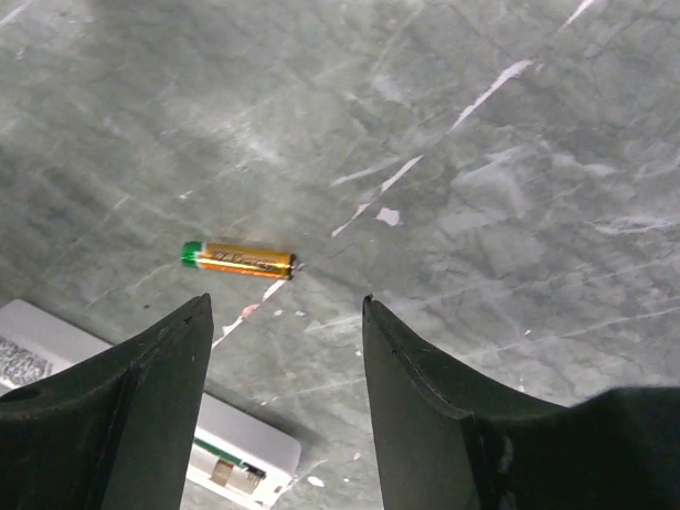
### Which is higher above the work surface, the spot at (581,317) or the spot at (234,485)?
The spot at (234,485).

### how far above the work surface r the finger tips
Approx. 36 millimetres.

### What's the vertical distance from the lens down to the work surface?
Approx. 158 millimetres.

